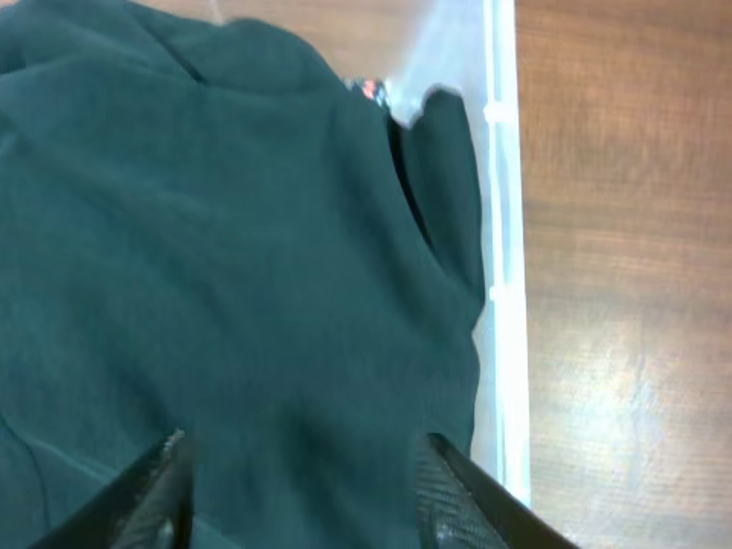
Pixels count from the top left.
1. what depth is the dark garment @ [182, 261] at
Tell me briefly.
It's about 19.3 centimeters away.
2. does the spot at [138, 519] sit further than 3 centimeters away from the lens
yes
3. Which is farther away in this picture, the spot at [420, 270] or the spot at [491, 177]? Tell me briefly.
The spot at [491, 177] is farther.
